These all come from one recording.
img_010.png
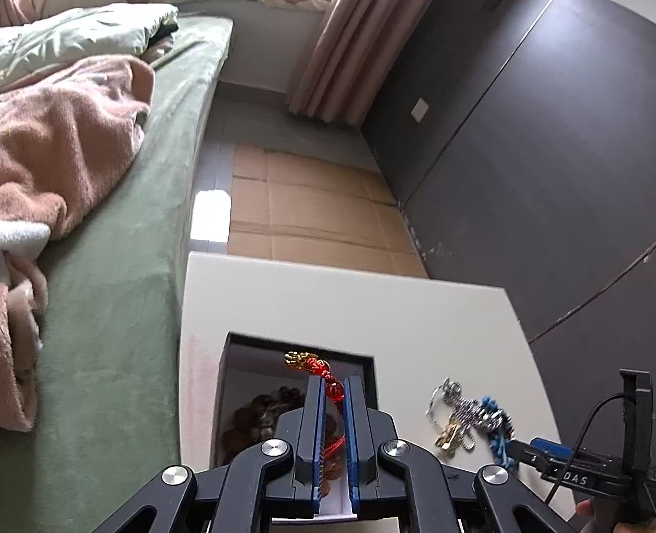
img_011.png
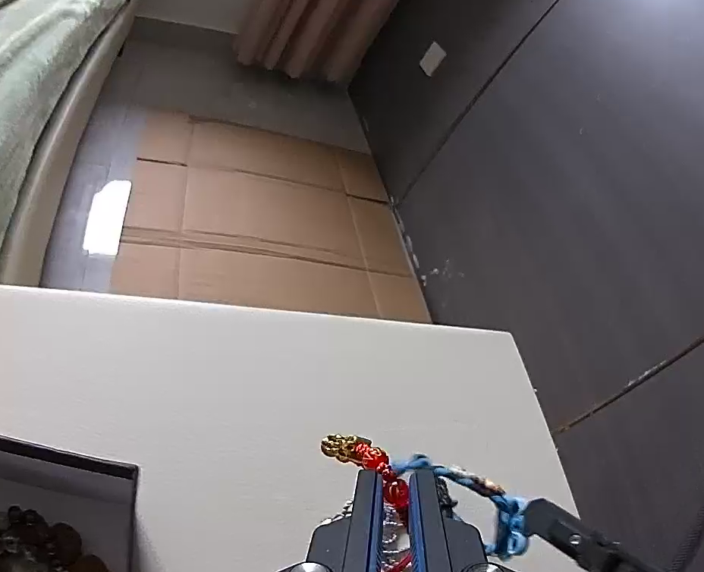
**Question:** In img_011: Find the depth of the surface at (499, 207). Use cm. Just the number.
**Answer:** 91.4

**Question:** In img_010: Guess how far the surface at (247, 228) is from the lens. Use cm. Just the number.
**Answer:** 94.9

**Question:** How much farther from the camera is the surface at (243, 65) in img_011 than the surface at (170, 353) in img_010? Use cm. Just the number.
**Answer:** 124.0

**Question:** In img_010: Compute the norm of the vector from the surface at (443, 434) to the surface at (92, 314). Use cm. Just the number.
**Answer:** 33.2

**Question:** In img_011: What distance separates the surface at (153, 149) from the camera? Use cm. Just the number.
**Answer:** 103.7

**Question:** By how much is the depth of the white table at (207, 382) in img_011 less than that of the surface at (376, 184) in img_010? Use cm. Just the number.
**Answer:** 113.4

